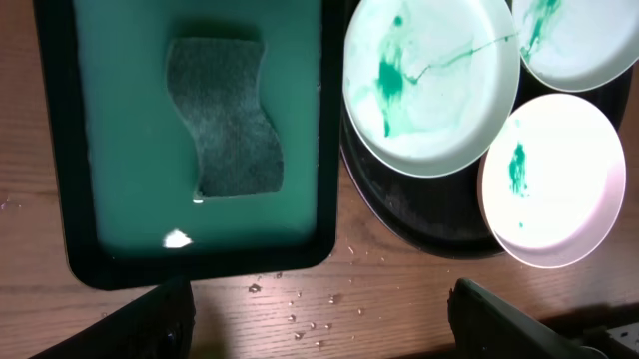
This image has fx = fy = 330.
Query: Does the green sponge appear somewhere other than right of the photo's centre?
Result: yes
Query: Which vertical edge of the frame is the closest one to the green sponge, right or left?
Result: left
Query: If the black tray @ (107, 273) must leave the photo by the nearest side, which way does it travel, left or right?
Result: left
